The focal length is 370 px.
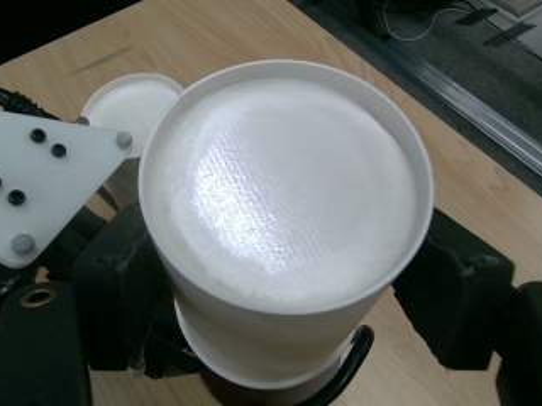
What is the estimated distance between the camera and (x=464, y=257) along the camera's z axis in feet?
0.24

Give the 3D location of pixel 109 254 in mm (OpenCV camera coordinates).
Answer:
(-30, 10, 67)

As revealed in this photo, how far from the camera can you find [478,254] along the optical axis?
7.3 cm

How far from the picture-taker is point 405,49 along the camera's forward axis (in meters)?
1.36

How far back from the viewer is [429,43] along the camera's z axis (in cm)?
139.2

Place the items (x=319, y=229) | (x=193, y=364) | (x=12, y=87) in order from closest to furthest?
(x=319, y=229) → (x=193, y=364) → (x=12, y=87)

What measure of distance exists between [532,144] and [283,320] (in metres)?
1.38

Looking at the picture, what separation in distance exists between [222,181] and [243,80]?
0.03m

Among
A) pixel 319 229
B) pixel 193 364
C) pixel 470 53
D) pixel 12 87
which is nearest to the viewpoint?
pixel 319 229

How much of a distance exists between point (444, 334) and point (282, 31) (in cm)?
44.4

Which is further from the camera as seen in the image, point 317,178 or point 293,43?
point 293,43

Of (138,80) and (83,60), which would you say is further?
(83,60)

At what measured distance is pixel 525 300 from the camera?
0.223ft

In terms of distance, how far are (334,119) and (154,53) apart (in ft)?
1.36

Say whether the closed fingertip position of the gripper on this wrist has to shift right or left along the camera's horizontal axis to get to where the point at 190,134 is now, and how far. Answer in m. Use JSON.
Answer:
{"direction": "left", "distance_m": 0.019}

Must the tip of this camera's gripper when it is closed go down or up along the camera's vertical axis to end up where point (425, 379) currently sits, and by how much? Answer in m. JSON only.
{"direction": "down", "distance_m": 0.121}

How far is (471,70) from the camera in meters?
1.33

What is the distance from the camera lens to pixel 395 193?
0.255 ft

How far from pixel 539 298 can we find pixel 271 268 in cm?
4.7

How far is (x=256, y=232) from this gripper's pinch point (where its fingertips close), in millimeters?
40

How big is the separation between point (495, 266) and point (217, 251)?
0.05 m

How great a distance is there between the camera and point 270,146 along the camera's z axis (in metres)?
0.08

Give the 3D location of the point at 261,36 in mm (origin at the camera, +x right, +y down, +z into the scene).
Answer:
(-12, -203, 447)

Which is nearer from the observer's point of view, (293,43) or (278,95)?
(278,95)

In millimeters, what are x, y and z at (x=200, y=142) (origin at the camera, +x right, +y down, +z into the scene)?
(-16, -13, 81)

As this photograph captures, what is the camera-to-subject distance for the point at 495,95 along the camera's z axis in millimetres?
1276

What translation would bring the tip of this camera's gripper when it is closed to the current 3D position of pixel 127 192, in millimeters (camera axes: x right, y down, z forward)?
(-74, -12, 72)
